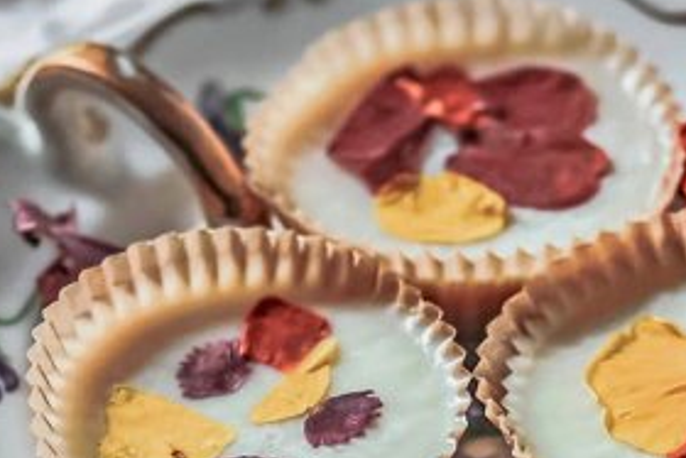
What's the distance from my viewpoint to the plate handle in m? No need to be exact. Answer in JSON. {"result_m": 0.58}
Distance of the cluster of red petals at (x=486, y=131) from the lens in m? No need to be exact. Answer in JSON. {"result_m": 0.60}
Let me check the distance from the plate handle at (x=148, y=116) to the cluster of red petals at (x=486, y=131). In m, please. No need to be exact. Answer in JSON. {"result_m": 0.06}
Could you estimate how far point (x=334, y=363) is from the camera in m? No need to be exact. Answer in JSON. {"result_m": 0.56}
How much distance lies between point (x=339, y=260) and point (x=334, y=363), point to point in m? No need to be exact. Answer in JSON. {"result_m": 0.02}
